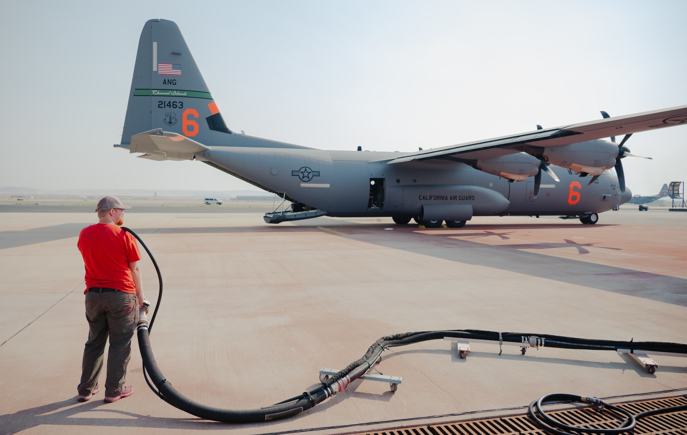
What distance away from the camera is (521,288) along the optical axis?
754 cm

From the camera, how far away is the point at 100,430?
10.0 feet

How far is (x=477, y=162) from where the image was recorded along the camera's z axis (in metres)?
18.1

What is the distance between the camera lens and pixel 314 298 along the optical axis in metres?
6.74

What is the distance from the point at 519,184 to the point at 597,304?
15.5 metres

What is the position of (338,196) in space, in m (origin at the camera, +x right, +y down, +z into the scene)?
(-0.21, -0.96, 18.78)

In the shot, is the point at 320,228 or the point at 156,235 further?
the point at 320,228

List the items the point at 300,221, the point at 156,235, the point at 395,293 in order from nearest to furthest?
the point at 395,293 → the point at 156,235 → the point at 300,221

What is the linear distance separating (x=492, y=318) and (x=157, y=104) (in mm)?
16412

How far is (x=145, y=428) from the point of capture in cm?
309

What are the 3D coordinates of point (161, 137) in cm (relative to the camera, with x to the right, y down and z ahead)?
(-653, -288, 1480)

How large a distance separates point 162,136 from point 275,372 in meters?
12.9

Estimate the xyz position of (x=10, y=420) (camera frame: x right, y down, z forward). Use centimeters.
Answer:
(-251, 153, 310)

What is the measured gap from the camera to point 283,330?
522cm

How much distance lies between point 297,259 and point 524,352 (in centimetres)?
673

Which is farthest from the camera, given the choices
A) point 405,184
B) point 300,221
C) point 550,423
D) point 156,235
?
point 300,221

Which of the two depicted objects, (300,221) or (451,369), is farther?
(300,221)

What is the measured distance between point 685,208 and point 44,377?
76223 mm

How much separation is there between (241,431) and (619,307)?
232 inches

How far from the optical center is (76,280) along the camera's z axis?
7.79 m

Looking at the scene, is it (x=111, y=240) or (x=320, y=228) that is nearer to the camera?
(x=111, y=240)

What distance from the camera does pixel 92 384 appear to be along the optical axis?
351cm

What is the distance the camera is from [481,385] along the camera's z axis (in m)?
3.85
